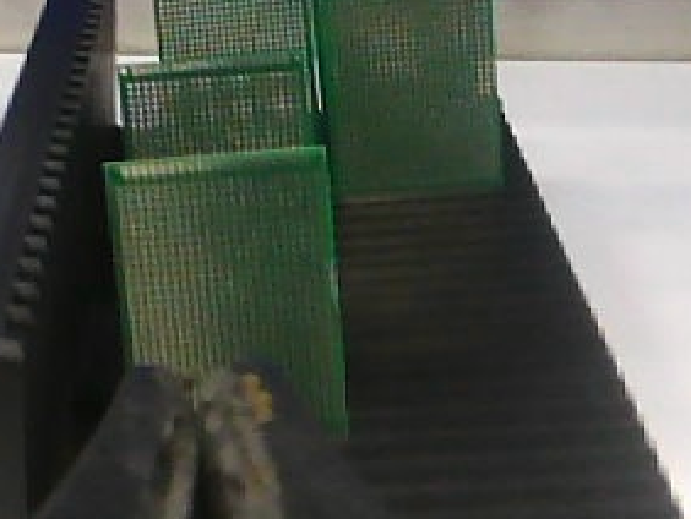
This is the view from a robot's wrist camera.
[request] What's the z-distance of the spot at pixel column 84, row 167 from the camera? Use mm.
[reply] 351 millimetres.
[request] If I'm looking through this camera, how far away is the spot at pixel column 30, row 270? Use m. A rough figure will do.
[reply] 0.28 metres.
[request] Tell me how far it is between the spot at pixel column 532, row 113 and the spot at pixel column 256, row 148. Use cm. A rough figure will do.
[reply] 23 centimetres.
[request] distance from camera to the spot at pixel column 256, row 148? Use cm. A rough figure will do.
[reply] 38 centimetres.
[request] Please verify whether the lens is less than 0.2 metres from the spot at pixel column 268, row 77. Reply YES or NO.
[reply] NO.
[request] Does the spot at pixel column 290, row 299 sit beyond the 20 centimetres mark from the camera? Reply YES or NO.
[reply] YES.
